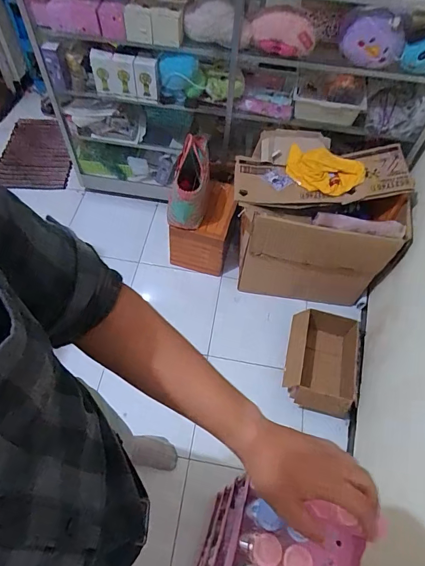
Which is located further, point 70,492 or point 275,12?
point 275,12

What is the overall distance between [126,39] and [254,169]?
616 millimetres

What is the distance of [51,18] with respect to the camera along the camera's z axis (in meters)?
1.18

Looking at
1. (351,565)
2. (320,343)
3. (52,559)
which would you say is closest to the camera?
(52,559)

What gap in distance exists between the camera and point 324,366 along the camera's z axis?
1614 millimetres

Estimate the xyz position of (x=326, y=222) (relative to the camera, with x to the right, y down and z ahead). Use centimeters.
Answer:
(38.8, -20.8, 130.8)

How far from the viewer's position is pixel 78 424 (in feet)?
1.25

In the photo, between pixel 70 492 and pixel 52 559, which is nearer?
pixel 52 559

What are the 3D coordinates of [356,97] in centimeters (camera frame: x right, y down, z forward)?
(54.6, -70.2, 145.7)

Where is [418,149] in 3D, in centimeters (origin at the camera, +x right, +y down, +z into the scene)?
(85.9, -55.9, 161.2)

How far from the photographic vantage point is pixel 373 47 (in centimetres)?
121.5

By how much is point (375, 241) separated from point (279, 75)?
718 millimetres

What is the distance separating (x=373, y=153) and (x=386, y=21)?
1.447 feet

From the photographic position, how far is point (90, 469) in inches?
14.85

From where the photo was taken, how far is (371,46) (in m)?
1.20

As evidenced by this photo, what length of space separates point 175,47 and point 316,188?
66.9cm

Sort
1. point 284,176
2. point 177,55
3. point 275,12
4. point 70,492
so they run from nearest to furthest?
point 70,492
point 275,12
point 177,55
point 284,176

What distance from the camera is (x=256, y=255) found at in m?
1.51

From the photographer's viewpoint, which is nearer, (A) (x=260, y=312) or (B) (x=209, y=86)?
(B) (x=209, y=86)

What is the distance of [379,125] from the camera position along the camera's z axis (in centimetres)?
144.9

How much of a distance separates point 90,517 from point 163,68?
134.6 cm

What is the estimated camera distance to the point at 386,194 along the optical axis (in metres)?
1.36

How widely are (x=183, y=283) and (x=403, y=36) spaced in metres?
1.22
